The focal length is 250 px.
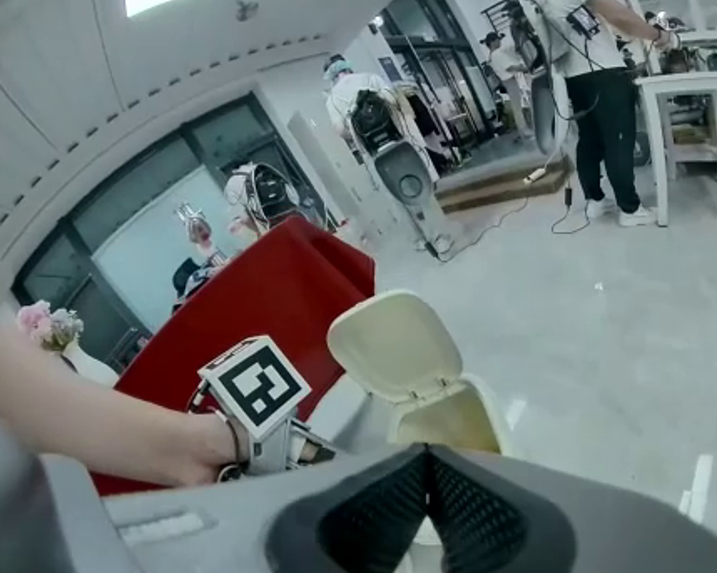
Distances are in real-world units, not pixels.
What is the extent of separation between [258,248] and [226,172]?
128.01 inches

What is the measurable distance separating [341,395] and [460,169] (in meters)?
3.494

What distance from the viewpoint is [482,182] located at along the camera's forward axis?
256.9 centimetres

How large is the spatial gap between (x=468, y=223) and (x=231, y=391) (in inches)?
94.32

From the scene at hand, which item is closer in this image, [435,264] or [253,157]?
[435,264]

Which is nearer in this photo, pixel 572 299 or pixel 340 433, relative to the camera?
pixel 572 299

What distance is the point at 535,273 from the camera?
1109mm

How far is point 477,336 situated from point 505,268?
1.767 ft

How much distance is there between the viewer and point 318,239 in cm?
45.8

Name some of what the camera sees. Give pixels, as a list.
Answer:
- white desk (704, 79)

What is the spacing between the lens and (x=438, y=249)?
2.059 meters

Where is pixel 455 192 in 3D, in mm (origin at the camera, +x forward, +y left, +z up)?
(2875, -1123, 1169)

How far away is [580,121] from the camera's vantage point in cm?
92.7

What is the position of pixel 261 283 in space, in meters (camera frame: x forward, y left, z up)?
(0.414, 0.155, 0.007)

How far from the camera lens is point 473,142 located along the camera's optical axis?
4856 millimetres

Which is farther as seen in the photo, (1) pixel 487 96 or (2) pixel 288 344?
(1) pixel 487 96

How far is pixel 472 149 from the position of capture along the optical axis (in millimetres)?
4683

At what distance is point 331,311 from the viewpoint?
446 millimetres
